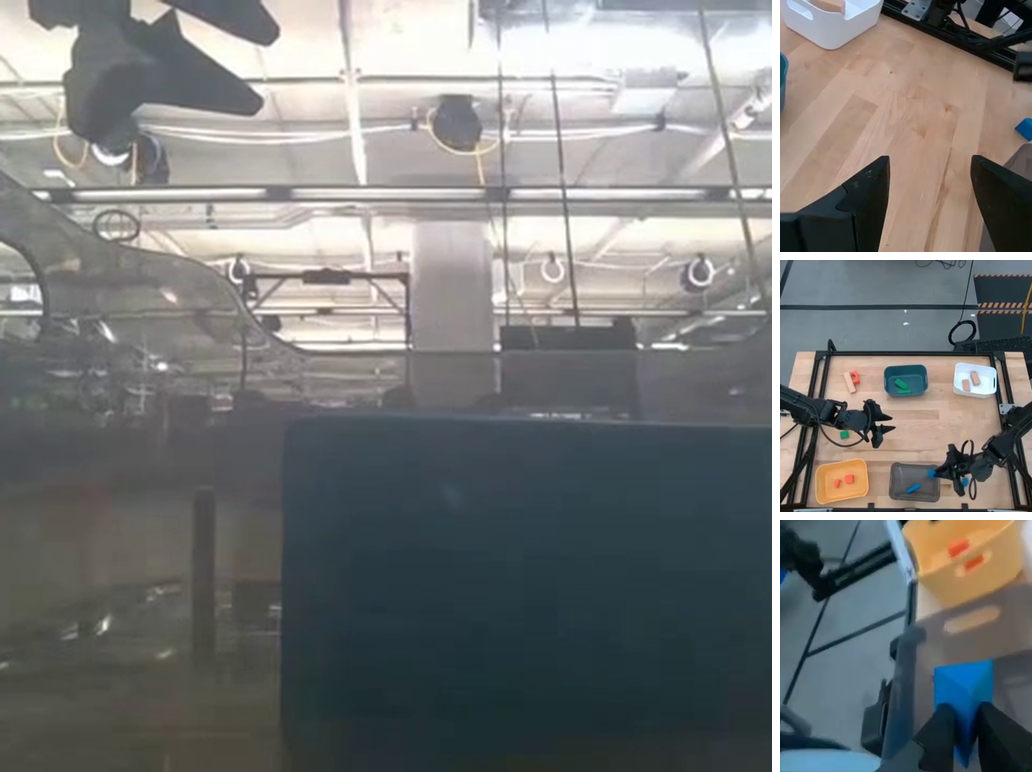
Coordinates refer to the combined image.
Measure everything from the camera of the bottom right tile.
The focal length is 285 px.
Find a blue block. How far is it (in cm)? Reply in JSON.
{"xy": [963, 693], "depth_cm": 9.8}
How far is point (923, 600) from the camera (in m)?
0.452
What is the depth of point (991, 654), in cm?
30.8
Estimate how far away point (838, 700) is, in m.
1.800
